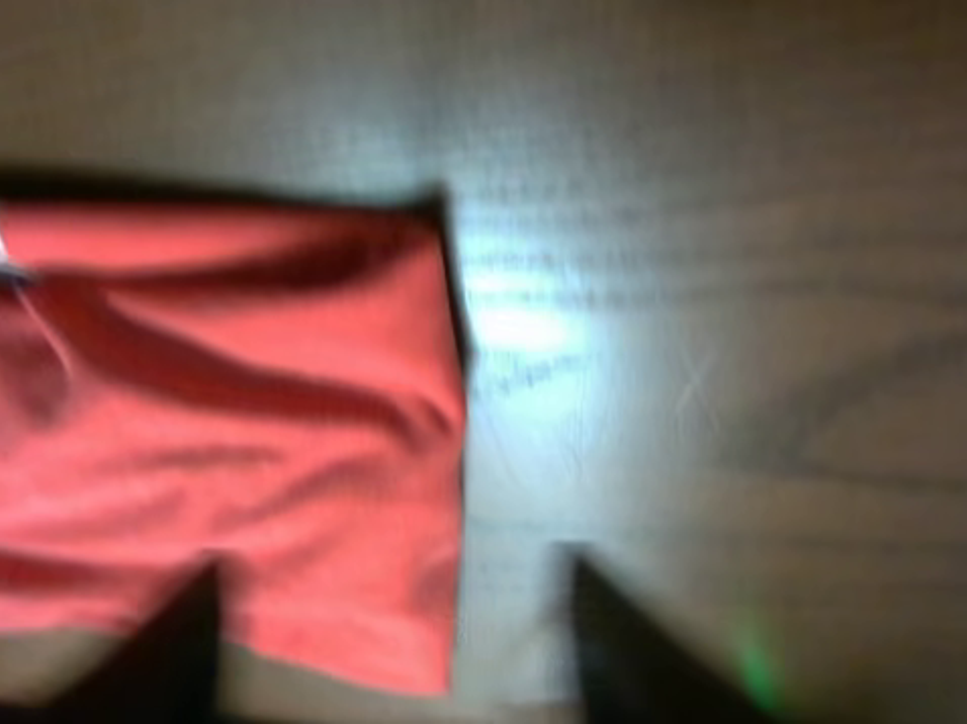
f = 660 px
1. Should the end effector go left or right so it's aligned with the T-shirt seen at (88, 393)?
Left
